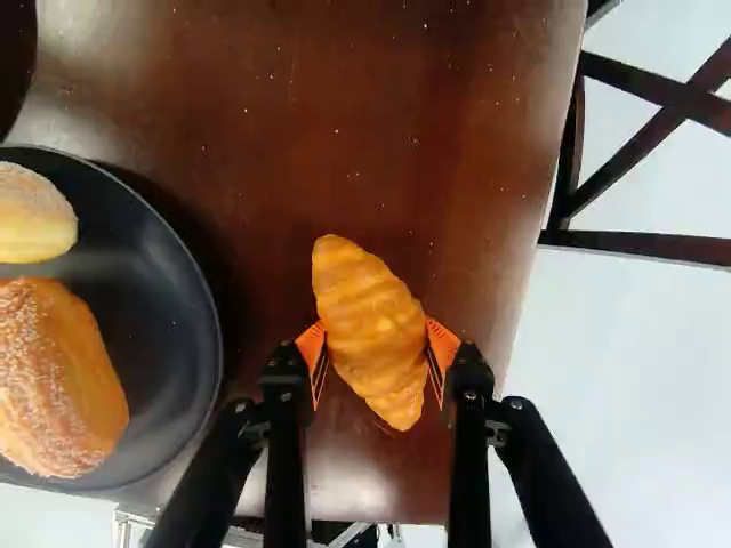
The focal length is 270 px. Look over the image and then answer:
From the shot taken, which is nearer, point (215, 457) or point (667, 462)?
point (215, 457)

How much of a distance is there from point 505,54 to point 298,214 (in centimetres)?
18.1

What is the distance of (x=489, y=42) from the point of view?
7.23 inches

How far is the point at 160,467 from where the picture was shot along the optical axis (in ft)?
0.672

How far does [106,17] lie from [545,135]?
308mm

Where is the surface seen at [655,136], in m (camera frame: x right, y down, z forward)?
(0.339, -0.179, 0.322)

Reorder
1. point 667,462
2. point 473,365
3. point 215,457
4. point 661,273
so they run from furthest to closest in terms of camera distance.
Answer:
point 667,462 → point 661,273 → point 473,365 → point 215,457

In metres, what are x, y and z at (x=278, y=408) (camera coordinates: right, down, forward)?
(-0.043, 0.055, 0.119)

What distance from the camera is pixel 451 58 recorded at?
0.184m

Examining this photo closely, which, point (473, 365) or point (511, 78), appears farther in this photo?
point (511, 78)

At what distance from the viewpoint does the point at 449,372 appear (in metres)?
0.134

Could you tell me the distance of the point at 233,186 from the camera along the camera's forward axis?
0.622 feet

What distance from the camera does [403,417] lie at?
0.185m

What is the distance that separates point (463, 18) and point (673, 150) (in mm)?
1273

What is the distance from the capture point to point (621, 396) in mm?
1073

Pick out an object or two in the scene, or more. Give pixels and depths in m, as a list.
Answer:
- dark table [344, 137]: 0.189 m
- croissant [368, 331]: 0.158 m
- black plate [171, 309]: 0.198 m

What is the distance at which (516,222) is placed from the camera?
0.207m

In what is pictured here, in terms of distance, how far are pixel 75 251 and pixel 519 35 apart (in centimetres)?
34.3
